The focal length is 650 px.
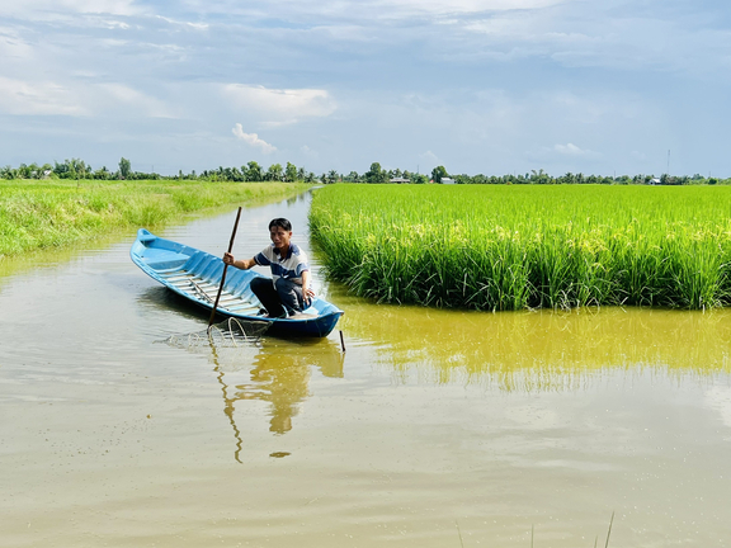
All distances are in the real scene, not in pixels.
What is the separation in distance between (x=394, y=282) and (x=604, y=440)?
461cm

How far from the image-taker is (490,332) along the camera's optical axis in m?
6.86

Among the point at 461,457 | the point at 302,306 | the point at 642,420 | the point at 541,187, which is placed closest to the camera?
the point at 461,457

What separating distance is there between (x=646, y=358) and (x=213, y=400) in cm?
389

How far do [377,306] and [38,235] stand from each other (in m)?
9.30

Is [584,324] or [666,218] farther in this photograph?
[666,218]

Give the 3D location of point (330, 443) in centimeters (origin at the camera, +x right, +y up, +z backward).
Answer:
(-21, -101, -387)

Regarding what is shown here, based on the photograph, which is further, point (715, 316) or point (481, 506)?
point (715, 316)

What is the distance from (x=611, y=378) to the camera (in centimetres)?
537

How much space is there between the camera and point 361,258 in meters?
9.19

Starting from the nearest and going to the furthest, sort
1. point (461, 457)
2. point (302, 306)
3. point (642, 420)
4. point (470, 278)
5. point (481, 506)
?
1. point (481, 506)
2. point (461, 457)
3. point (642, 420)
4. point (302, 306)
5. point (470, 278)

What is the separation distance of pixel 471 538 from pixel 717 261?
6.87 m

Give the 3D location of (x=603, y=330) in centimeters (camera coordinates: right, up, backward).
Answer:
(255, -61, -703)

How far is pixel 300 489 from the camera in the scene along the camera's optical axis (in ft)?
10.7

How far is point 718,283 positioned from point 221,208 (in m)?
26.1

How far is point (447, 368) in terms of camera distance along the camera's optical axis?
18.3 ft

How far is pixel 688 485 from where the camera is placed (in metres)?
3.41

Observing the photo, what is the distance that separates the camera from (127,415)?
4.26m

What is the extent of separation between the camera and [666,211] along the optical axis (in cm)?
1334

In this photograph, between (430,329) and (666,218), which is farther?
(666,218)

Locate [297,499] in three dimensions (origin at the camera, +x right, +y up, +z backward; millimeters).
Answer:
(-331, -1098, -3154)

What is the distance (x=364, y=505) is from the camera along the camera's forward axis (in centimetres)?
311

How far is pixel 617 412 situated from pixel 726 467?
96 cm
